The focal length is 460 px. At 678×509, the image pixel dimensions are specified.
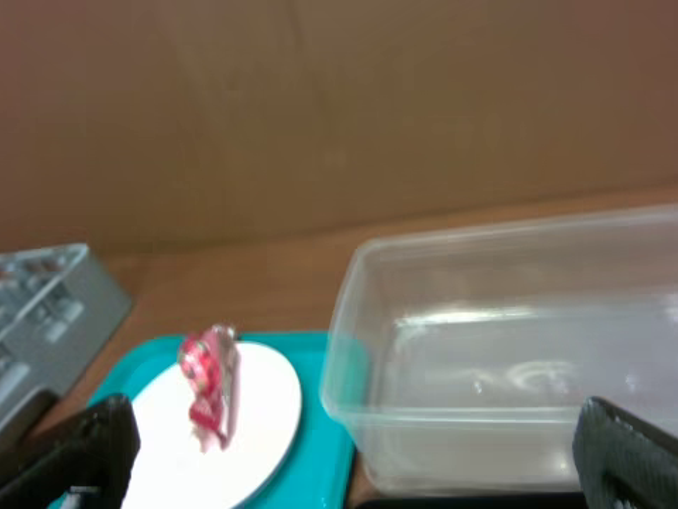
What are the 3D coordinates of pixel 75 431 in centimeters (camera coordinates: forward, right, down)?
(7.7, -4.4, 2.9)

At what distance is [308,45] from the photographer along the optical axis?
52.2cm

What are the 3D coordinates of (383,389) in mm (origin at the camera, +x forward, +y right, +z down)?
(419, 41, 123)

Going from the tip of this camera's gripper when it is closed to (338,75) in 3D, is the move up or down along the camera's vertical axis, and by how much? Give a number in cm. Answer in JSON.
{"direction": "up", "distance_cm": 24.5}

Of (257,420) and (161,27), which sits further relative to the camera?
(161,27)

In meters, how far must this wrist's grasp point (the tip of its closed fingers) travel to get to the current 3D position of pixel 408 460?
0.265

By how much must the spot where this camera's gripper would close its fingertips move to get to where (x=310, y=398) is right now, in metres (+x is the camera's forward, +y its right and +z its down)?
(0.344, -0.030, 0.102)

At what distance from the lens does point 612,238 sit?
0.380m

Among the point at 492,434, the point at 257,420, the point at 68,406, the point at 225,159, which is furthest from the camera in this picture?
the point at 225,159

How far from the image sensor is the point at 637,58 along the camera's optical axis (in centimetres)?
47.5

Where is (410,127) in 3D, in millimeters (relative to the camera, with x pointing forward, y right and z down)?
(564, 89, -156)

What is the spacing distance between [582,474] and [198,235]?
2.292 feet

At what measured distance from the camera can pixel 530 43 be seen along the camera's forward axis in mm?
483

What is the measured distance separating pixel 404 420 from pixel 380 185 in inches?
15.52

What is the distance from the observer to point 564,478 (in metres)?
0.299

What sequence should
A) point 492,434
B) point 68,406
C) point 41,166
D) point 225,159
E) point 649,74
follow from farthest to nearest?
point 41,166 → point 225,159 → point 68,406 → point 649,74 → point 492,434

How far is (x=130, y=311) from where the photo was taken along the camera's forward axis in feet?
2.131

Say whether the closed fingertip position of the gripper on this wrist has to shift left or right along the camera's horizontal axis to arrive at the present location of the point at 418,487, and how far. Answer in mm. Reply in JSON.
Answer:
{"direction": "right", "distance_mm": 58}

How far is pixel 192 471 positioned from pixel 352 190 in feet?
1.280

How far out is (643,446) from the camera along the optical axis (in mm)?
72

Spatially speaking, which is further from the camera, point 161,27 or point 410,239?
point 161,27

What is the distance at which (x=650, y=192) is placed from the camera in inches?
21.42

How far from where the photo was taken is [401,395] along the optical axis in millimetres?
409

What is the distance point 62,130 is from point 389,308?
1.732ft

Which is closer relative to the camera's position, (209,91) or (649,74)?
(649,74)

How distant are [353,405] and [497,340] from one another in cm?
15.6

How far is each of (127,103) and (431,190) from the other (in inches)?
16.40
